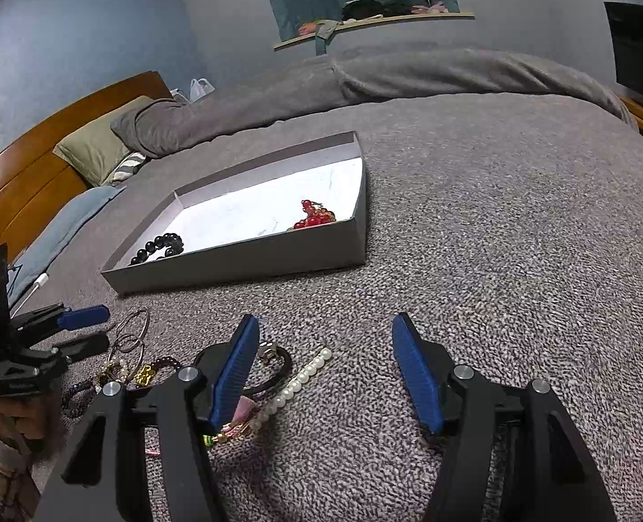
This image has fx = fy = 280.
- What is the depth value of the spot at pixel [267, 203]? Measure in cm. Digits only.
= 29.8
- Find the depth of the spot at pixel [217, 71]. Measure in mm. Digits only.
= 1943
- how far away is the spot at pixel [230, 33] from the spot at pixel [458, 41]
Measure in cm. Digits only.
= 187.5
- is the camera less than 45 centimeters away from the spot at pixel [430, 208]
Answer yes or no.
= Yes
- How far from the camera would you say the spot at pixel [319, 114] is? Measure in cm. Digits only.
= 60.0
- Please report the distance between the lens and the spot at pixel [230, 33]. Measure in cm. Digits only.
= 167.0
